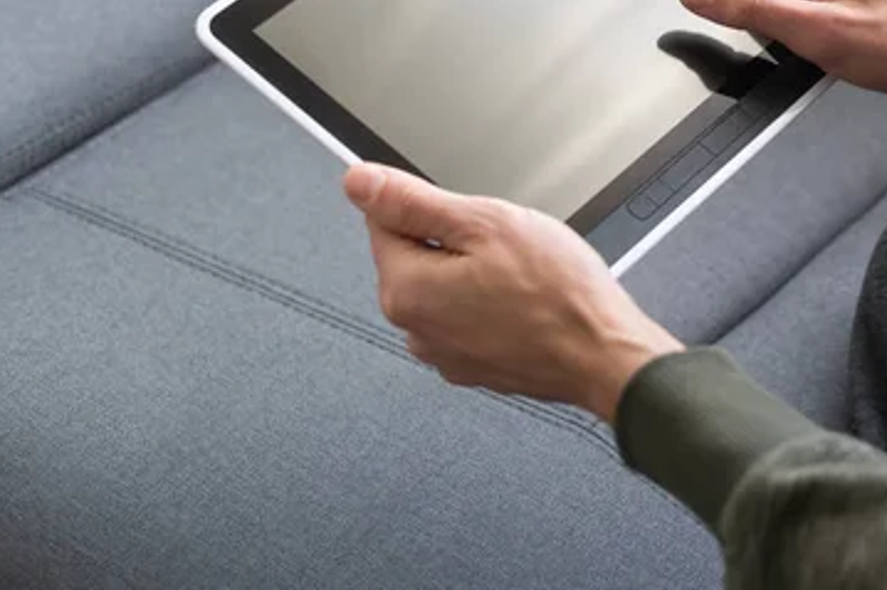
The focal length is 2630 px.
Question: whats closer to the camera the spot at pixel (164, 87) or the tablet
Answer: the tablet

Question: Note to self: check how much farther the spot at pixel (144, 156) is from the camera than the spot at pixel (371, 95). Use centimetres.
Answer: about 23 cm

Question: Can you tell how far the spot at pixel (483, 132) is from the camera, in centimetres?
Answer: about 113 cm

